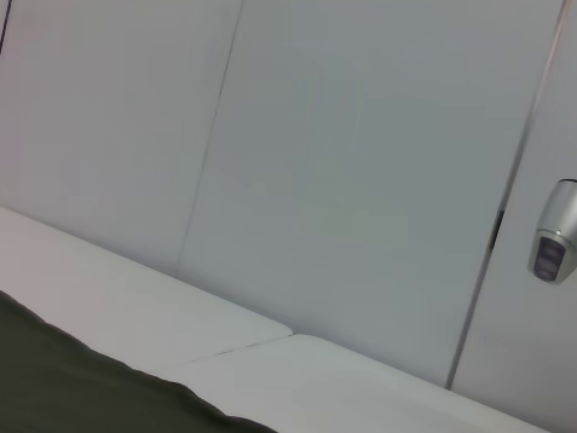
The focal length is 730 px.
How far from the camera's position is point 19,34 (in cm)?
111.2

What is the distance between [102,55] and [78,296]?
419 millimetres

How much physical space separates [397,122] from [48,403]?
1.680 feet

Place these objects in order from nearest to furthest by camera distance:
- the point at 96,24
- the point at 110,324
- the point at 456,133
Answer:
the point at 110,324
the point at 456,133
the point at 96,24

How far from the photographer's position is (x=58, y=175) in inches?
42.77

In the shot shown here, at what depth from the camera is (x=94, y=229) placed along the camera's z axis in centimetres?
105.8

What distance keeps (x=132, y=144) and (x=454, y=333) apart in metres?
0.508

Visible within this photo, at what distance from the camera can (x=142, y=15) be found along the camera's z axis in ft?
3.363

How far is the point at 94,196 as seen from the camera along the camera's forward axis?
1059 millimetres

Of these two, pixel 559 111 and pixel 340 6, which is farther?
pixel 340 6

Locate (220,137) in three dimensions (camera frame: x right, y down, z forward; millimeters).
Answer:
(-89, -104, 968)

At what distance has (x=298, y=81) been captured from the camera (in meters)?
0.918

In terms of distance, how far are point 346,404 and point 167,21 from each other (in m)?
0.590

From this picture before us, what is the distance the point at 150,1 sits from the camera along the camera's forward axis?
101.9 cm

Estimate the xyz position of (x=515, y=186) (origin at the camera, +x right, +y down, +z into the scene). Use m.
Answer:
(0.245, -0.032, 0.800)

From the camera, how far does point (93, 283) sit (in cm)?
85.1

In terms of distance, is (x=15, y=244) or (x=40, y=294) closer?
(x=40, y=294)

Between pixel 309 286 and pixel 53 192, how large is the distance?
0.431 m

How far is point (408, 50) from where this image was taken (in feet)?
2.803

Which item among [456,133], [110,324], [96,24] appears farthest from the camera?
[96,24]

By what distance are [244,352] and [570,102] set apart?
1.397ft

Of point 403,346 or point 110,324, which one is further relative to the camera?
point 403,346

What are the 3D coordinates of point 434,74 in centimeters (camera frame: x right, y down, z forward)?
(16.6, -16.1, 84.0)
